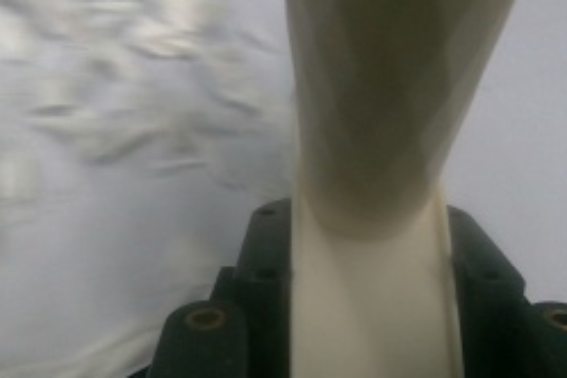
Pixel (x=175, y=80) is 0.0 centimetres above the tabletop.
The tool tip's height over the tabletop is 4.2 centimetres.
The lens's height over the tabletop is 13.6 centimetres.
